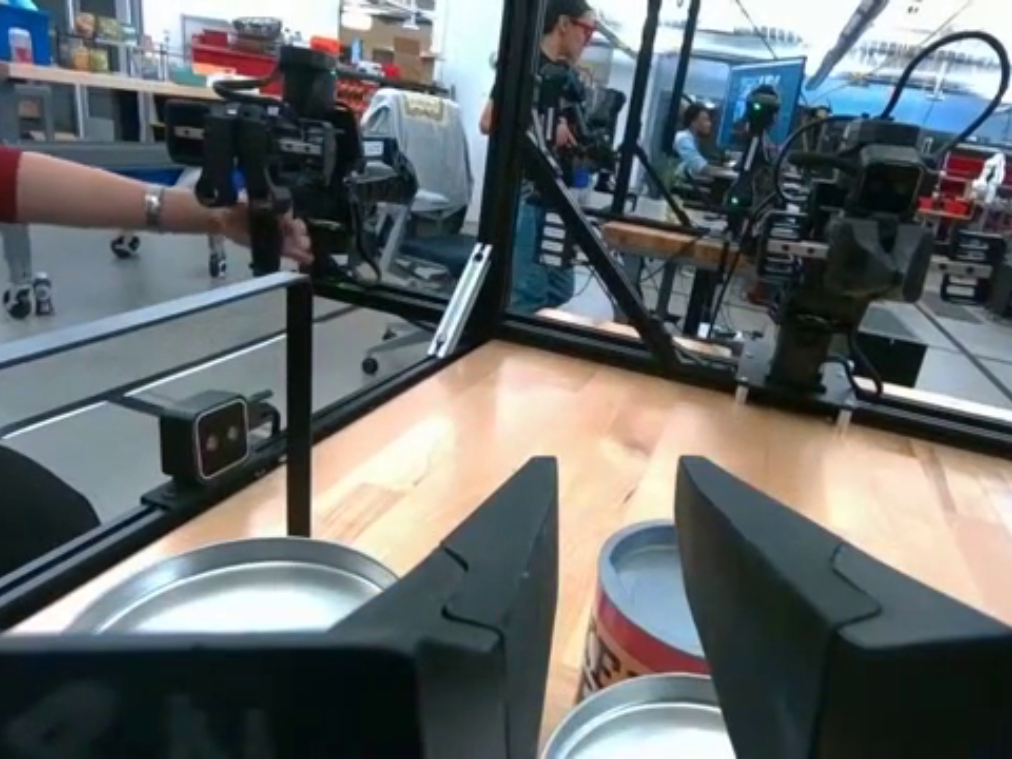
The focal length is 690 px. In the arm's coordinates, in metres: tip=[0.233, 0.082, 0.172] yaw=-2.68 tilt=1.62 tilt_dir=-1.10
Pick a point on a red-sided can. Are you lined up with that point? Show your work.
Red-sided can: pixel (639, 635)
Going straight down, the gripper lands: below the picture
Gap right in the picture ≈ 0.016 m
Gap up in the picture ≈ 0.044 m
Picture right, in the arm's axes = (cos(yaw), sin(yaw)) = (cos(-2.68), sin(-2.68)) = (-0.895, -0.445)
Picture up, in the arm's axes = (-sin(yaw), cos(yaw)) = (0.445, -0.895)
Move = gap right · picture right + gap up · picture up = 0.016 · (-0.895, -0.445) + 0.044 · (0.445, -0.895) = (0.005, -0.046) m
Goal = tip + move = (0.233, 0.082) + (0.005, -0.046) = (0.238, 0.036) m
Length of the move = √(0.005² + (-0.046)²) = 0.046 m
Lined up (within 0.02 m)? 0.046 ≥ 0.02, so no
